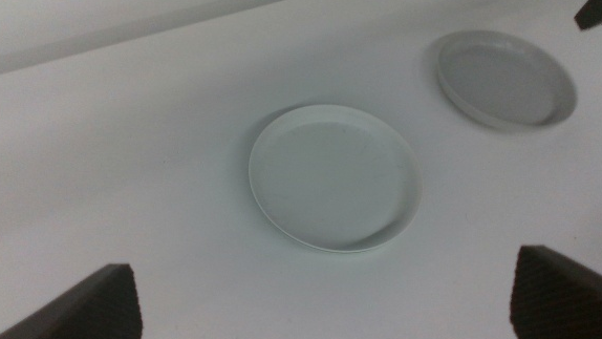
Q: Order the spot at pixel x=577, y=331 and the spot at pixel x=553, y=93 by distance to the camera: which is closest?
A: spot at pixel x=577, y=331
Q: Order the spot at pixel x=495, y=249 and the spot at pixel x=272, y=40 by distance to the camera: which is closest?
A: spot at pixel x=495, y=249
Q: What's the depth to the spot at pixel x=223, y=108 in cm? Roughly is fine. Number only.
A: 56
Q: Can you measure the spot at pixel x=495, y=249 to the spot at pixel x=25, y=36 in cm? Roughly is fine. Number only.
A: 59
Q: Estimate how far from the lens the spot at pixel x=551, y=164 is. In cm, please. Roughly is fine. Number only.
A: 58
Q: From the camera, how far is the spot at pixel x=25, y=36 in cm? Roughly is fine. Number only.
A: 58
